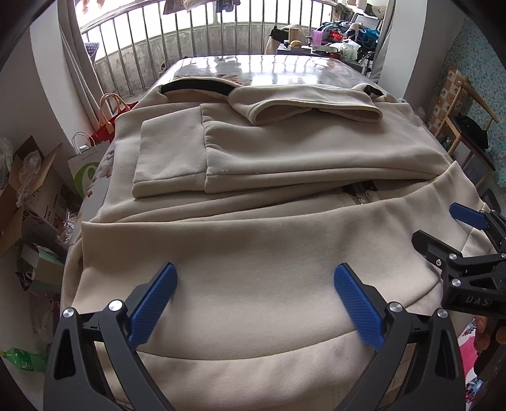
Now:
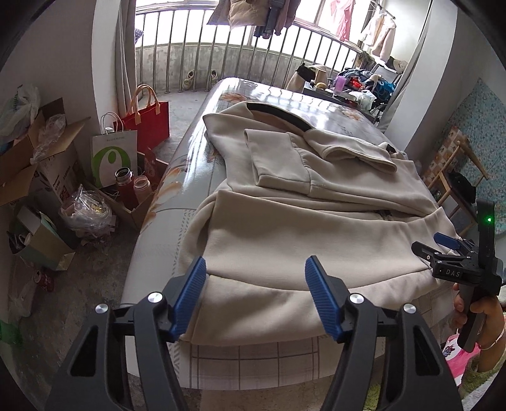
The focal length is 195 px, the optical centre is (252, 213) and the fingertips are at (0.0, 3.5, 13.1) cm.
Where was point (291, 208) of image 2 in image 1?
[159, 226]
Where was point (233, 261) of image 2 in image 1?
[96, 304]
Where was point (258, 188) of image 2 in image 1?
[131, 203]
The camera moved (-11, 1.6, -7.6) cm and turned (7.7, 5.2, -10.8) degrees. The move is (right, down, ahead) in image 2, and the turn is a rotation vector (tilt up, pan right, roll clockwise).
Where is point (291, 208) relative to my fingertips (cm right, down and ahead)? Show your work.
Match in image 1: (159, 226)
Lens distortion: small
Corrected for the turn = (159, 226) rotated by (-7.7, -5.2, 10.8) degrees = (132, 233)
Disparity in x = 132 - 291 = -159 px
Pixels from centre = 132 - 252 = -120 px
Depth = (focal length × move right - pixels from centre × move ahead) / disparity = (195 × (-11) - (-120) × (-7.6)) / (-159) = (-2145 - 912) / (-159) = -3057 / (-159) = 19.2 cm
Right of the camera = (x - centre x) × depth / focal length = (291 - 252) × 19.2 / 195 = 3.8 cm
Down from the camera = (y - centre y) × depth / focal length = (208 - 213) × 19.2 / 195 = -0.5 cm
Offset = (right, down, depth) - fingertips = (3.8, -0.5, 19.2) - (0.0, 3.5, 13.1) = (3.8, -4.0, 6.1) cm
Would the fingertips close on that exact spot? no
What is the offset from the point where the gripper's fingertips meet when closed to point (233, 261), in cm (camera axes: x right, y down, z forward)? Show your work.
Match in image 1: (96, 304)
Lens distortion: too large to triangulate
Depth ≈ 14.3 cm
Right of the camera = (x - centre x) × depth / focal length = (233 - 252) × 14.3 / 195 = -1.4 cm
Down from the camera = (y - centre y) × depth / focal length = (261 - 213) × 14.3 / 195 = 3.5 cm
Offset = (right, down, depth) - fingertips = (-1.4, 3.5, 14.3) - (0.0, 3.5, 13.1) = (-1.4, 0.0, 1.2) cm
Would the fingertips close on that exact spot? maybe
